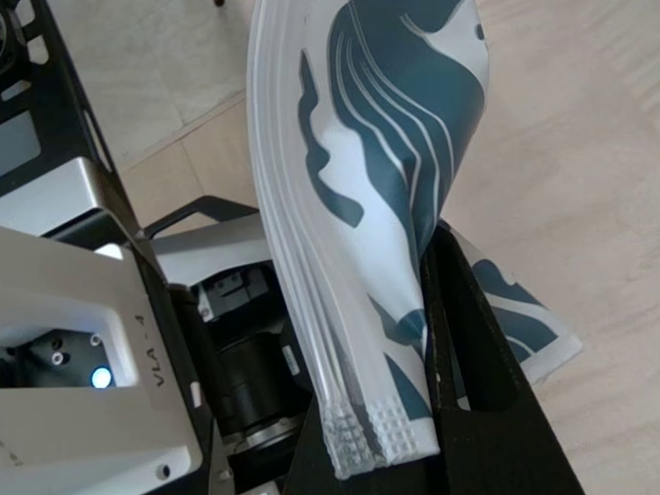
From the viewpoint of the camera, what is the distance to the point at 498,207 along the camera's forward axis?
24.0 cm

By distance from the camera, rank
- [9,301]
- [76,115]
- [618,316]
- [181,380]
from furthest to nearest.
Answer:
[76,115] → [181,380] → [9,301] → [618,316]

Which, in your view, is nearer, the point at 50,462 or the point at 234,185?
the point at 50,462

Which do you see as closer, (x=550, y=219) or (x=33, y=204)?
(x=550, y=219)

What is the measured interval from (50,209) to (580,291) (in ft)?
1.440

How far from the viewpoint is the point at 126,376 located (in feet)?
1.361

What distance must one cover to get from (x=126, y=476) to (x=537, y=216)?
1.167ft

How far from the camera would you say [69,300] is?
0.385 meters

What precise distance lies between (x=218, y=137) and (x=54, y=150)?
0.702 meters

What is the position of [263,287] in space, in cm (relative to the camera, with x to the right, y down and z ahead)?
(-10.0, 6.1, 86.7)

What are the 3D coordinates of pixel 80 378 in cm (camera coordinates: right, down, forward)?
(-21.0, 11.1, 48.6)

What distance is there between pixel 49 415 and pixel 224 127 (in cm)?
96.0

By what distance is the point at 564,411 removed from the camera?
218mm

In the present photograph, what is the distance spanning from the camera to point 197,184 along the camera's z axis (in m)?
1.198

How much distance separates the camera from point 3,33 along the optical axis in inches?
21.02

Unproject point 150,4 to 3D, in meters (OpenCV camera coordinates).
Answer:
(-0.414, -0.563, 1.331)

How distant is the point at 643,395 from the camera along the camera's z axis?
0.211 m

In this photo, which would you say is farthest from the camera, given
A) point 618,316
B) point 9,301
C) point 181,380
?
point 181,380

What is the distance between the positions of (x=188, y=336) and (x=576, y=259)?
1.307ft

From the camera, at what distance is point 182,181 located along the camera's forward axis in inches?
47.61

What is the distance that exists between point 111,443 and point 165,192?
927mm

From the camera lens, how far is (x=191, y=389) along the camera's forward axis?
46.5cm

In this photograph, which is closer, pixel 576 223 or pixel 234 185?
pixel 576 223
